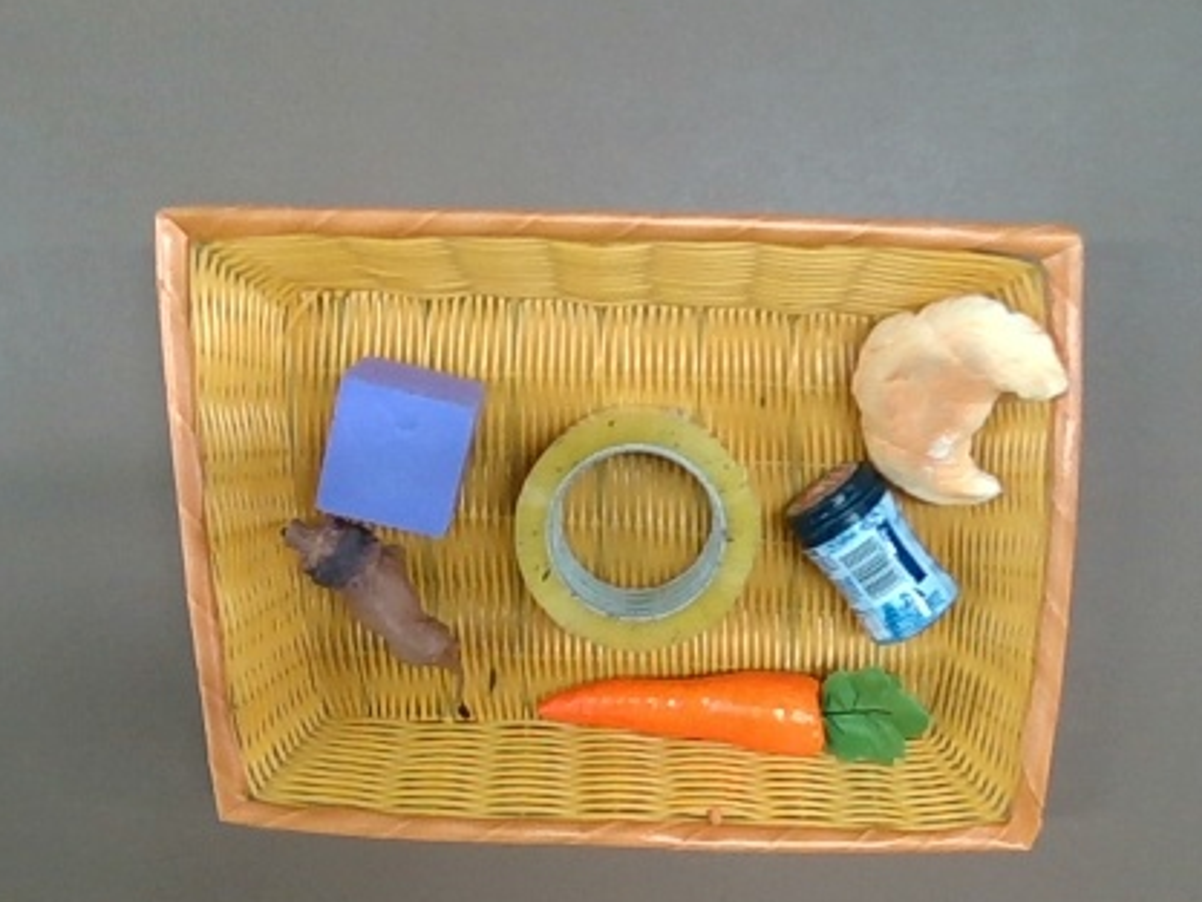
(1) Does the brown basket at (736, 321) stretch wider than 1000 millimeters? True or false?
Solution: False
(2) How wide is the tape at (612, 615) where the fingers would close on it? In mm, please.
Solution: My estimate is 112 millimeters.
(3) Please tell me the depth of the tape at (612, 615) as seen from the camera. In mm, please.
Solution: Approximately 524 millimeters.
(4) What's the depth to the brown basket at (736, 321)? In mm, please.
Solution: I'd estimate 533 millimeters.
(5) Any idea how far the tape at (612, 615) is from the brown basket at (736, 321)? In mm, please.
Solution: That's roughly 152 millimeters.
